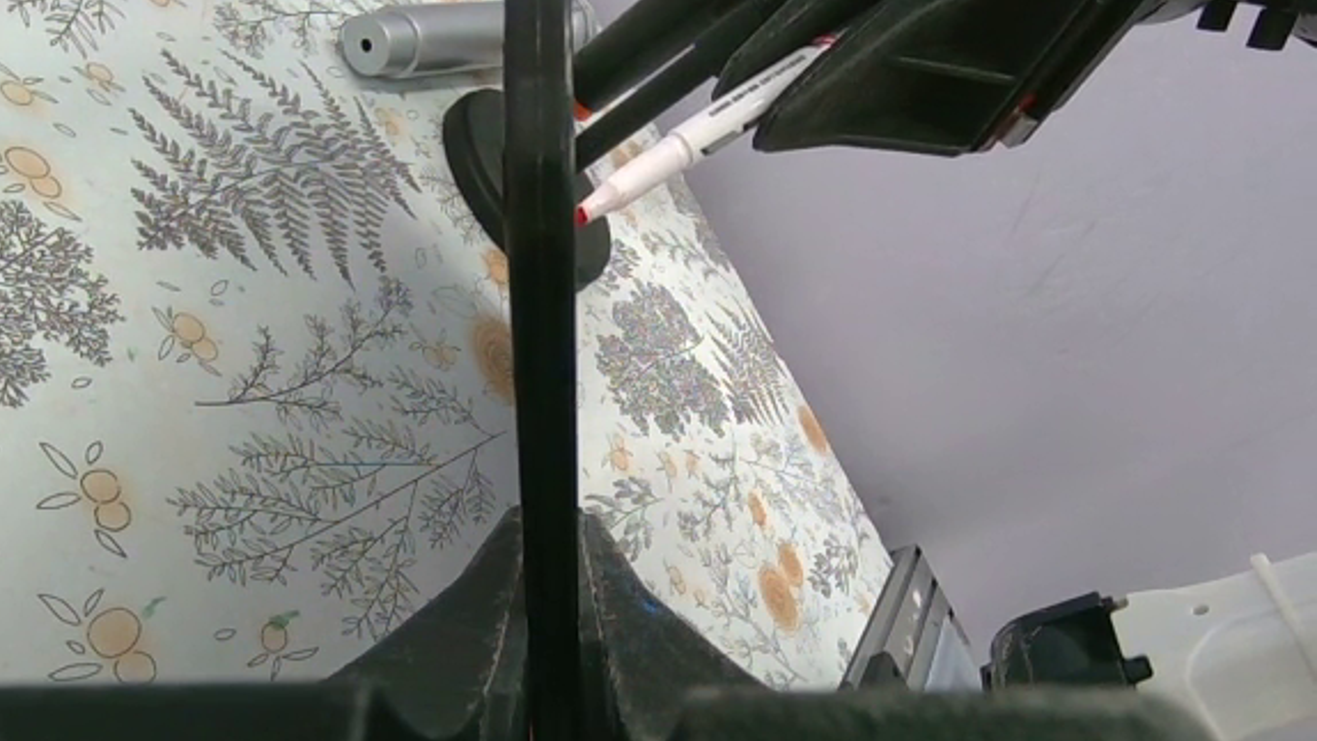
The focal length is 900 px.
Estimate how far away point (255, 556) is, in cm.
24.7
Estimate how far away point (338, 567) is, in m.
0.267
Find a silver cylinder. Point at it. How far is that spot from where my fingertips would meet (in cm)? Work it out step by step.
Where the fingertips would meet: pixel (556, 533), depth ≈ 14.9 cm
Silver cylinder: pixel (395, 42), depth ≈ 39.1 cm
Ahead = object depth − fingertip depth = 39.1 − 14.9 = 24.2 cm
Right of the fingertips ≈ -7.2 cm
Down from the fingertips ≈ -18.4 cm
Straight-line distance = √(ahead² + right² + down²) = √(24.2² + (-7.2)² + (-18.4)²) = 31.2 cm
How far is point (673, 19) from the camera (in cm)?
45.2
